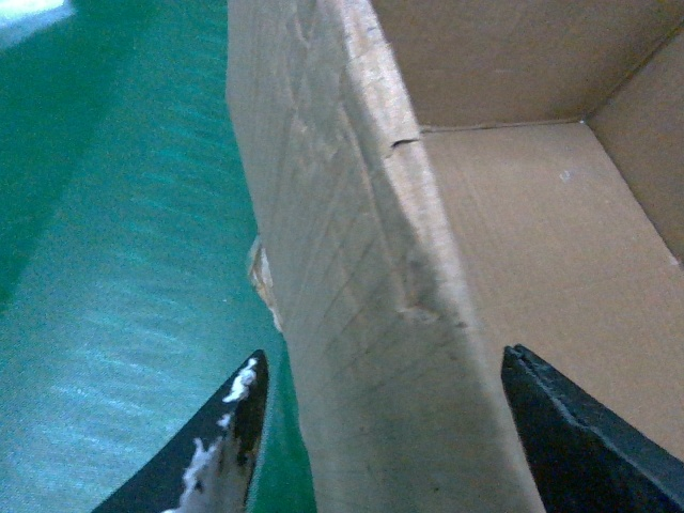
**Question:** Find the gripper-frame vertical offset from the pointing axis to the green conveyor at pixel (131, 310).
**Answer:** Down by 7.1 centimetres

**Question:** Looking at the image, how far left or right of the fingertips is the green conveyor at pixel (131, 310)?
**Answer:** Left by 12.8 centimetres

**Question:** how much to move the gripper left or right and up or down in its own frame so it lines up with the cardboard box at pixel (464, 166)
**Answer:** Right by 7.9 centimetres, down by 2.9 centimetres

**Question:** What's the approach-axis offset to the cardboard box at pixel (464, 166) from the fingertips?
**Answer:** 24.4 centimetres

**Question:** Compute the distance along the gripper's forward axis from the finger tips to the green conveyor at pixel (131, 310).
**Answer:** 11.8 centimetres

